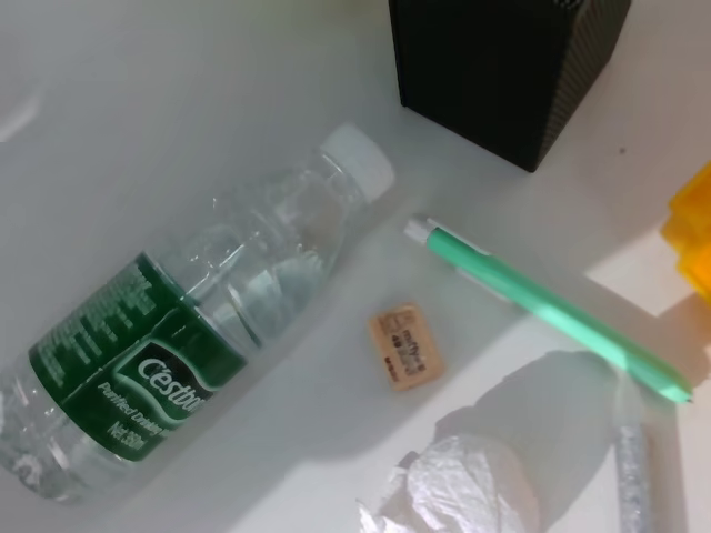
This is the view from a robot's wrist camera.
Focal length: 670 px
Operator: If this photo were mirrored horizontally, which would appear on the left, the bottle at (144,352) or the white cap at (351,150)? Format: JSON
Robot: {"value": "the white cap"}
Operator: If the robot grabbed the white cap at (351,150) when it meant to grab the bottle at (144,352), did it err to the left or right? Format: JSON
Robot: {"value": "right"}
